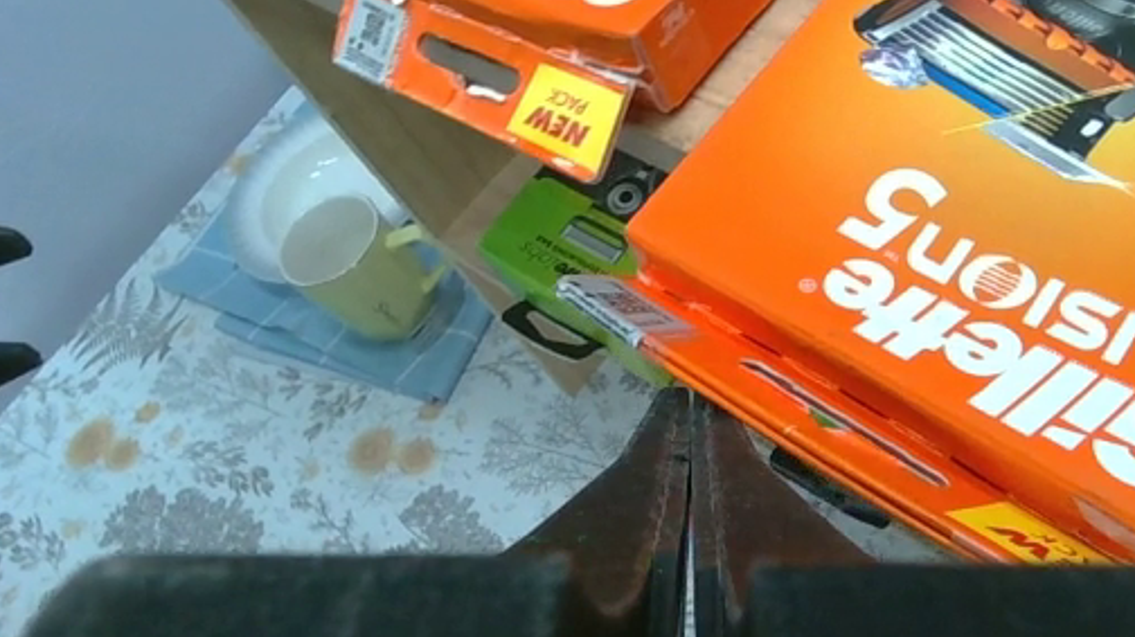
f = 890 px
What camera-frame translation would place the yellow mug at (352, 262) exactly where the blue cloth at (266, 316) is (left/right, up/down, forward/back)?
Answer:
Left: 4.5 inches, down: 1.7 inches, forward: 4.0 inches.
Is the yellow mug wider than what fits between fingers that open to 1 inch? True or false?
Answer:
True.
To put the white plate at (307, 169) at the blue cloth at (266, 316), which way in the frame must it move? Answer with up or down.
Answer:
Down.
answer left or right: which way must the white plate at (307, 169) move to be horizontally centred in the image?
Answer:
Right.
